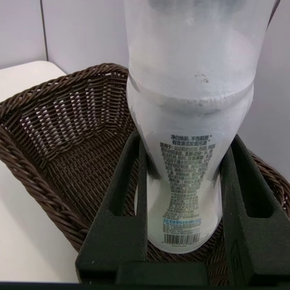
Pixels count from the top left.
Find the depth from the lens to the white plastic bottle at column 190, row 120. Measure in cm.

Approximately 11 cm.

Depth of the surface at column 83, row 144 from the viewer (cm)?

Approximately 38 cm.

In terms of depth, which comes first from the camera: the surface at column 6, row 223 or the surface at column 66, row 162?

The surface at column 6, row 223.

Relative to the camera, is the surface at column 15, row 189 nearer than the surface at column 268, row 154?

No.

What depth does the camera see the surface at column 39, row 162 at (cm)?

Approximately 34 cm.

